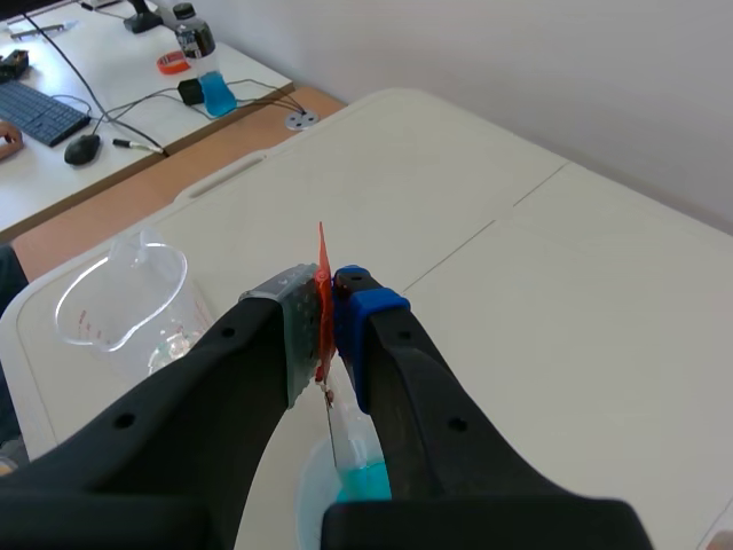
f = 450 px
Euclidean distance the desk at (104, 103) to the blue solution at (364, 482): 119.9 cm
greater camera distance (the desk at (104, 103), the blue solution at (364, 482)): The desk
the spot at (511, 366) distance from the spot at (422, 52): 58.6 cm
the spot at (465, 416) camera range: 6.8 cm
